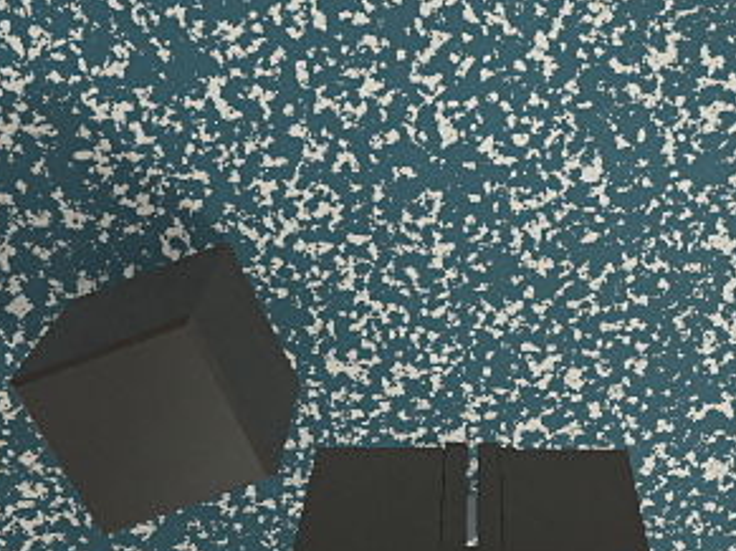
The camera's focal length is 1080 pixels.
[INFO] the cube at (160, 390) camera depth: 0.236 metres
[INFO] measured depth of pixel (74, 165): 0.262 metres
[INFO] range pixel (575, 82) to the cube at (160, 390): 0.114 metres
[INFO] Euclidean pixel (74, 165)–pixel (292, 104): 0.054 metres
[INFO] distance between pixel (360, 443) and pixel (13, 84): 0.122 metres
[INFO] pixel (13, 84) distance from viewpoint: 0.255 metres
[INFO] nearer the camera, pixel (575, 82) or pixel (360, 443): pixel (575, 82)
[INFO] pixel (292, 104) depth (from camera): 0.252 metres
